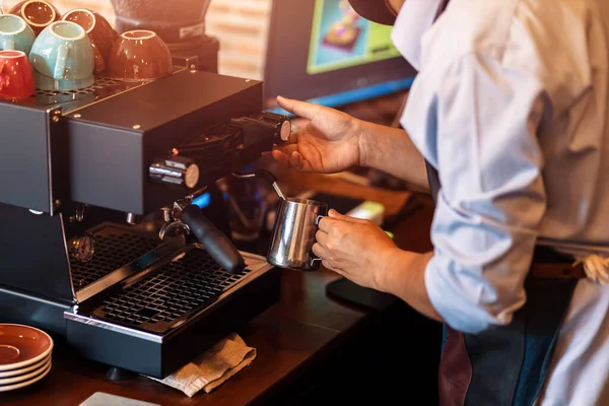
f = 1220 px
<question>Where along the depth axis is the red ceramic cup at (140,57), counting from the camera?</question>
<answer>~1.60 metres</answer>
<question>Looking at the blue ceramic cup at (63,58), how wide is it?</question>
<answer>~0.09 metres</answer>
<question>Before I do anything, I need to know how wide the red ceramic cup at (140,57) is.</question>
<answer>~0.08 metres</answer>
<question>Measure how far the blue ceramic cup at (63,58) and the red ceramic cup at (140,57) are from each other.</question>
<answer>~0.11 metres</answer>
